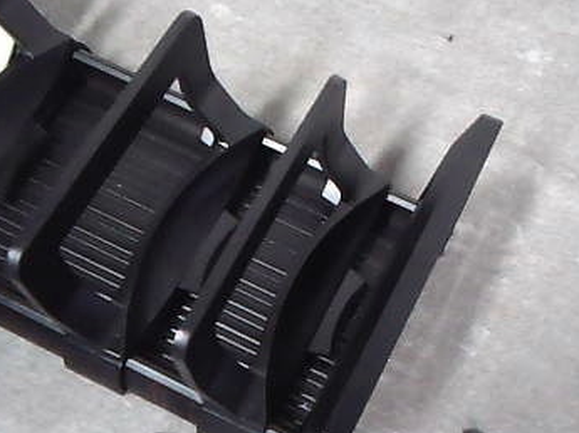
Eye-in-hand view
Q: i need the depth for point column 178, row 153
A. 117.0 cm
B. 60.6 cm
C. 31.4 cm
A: C
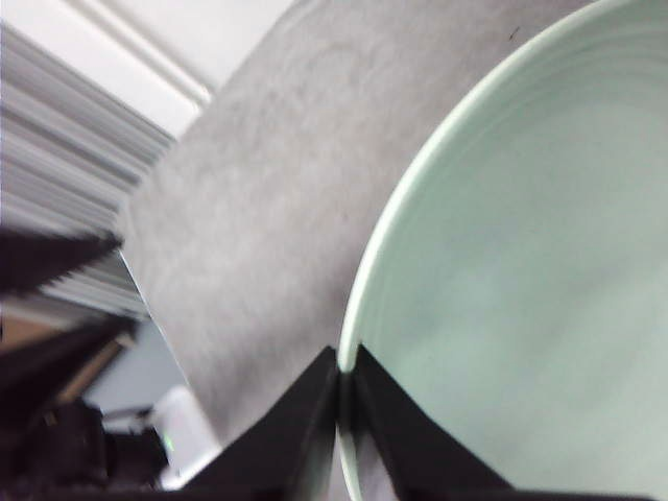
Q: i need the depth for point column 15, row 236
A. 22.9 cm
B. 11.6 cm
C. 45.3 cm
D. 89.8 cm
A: A
